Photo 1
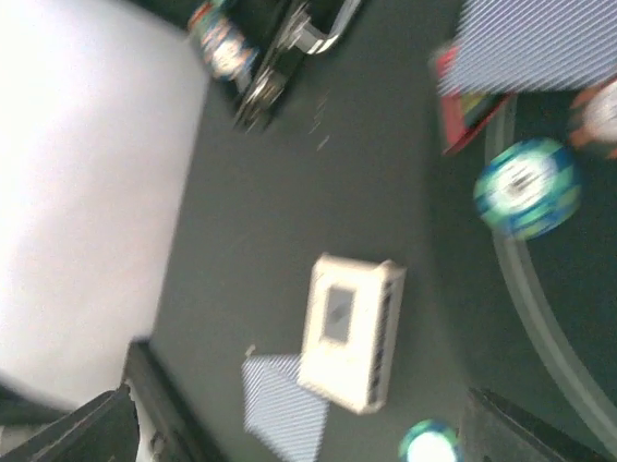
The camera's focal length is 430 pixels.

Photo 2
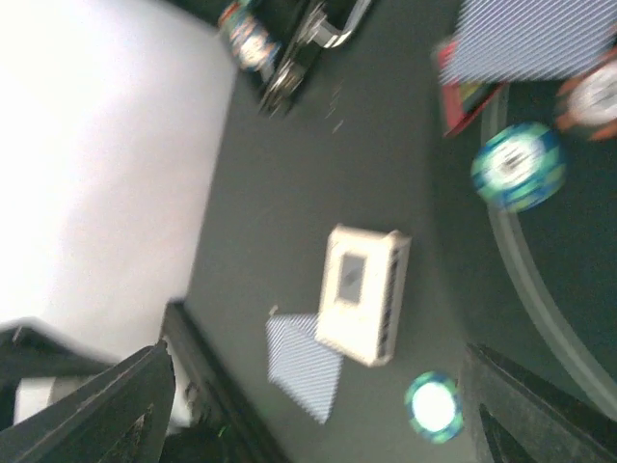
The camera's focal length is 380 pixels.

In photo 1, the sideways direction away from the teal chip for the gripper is left.
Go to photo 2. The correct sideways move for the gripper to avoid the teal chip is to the left.
